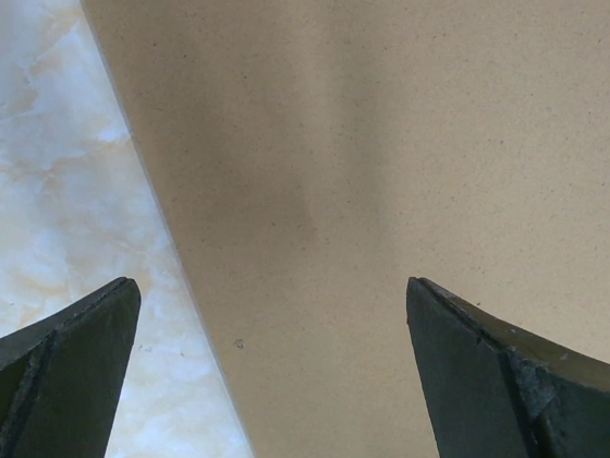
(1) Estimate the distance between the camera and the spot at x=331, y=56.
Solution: roughly 0.178 m
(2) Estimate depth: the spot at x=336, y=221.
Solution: roughly 0.203 m
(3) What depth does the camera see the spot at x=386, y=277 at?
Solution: roughly 0.215 m
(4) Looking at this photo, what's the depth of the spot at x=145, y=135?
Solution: roughly 0.183 m
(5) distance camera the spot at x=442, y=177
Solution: roughly 0.199 m
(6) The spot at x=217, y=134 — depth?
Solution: roughly 0.185 m
